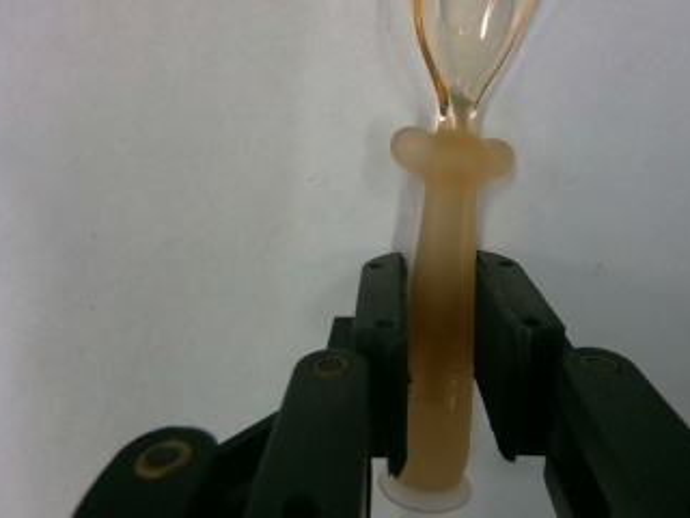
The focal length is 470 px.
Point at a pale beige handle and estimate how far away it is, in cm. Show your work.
Location: (458, 160)
Edge pixels: (452, 130), (452, 486)
Size in the image = 486 - 130 = 356 px
True size ~ 6.9 cm
Depth = focal length * true size / size in the image = 470 * 6.9 / 356 = 9.1 cm
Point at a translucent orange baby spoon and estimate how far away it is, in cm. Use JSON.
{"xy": [471, 29], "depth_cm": 8.5}
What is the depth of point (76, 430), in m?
0.12
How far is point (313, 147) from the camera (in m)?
0.11
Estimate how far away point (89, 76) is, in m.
0.11
